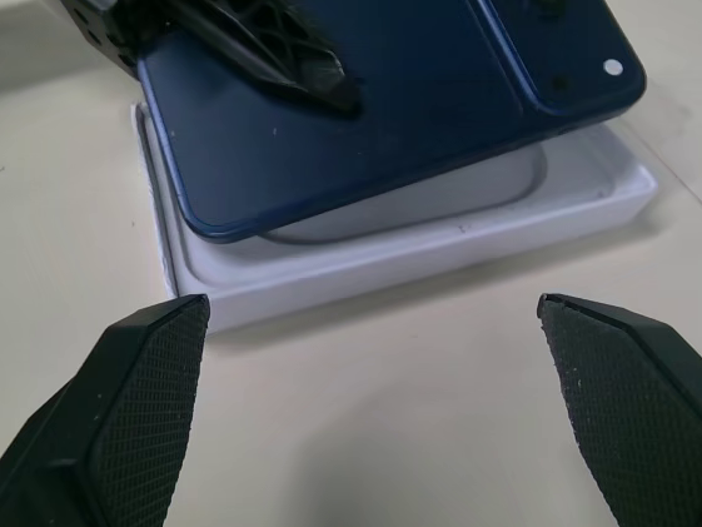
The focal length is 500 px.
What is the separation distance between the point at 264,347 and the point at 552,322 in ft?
0.300

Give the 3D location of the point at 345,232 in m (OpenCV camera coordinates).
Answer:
(-0.002, -0.011, 0.179)

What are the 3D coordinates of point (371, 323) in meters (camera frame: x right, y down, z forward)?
(0.007, 0.020, 0.166)

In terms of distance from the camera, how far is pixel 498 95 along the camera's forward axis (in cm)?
16.7

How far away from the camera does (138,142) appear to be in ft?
0.638

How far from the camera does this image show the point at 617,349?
76 millimetres

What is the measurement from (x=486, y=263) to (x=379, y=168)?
56 mm

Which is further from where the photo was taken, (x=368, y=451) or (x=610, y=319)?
(x=368, y=451)

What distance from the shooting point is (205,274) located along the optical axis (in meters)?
0.165

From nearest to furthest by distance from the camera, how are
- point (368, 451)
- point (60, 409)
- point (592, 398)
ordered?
point (60, 409) < point (592, 398) < point (368, 451)

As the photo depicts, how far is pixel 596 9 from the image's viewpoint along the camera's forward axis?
17.6cm

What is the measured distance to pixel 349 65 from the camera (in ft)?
0.542

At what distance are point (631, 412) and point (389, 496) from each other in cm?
8.1

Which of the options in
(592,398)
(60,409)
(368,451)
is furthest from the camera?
(368,451)

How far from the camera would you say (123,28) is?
0.163 m

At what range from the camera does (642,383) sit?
7.0 centimetres

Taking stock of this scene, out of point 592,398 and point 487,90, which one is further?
point 487,90

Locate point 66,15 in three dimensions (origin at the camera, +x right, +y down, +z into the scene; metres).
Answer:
(-0.104, -0.091, 0.177)

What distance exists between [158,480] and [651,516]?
2.71 inches

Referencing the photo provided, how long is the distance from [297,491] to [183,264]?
82mm

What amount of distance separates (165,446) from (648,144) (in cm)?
24.1

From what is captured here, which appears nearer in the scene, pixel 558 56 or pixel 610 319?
pixel 610 319

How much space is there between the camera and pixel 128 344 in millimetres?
70
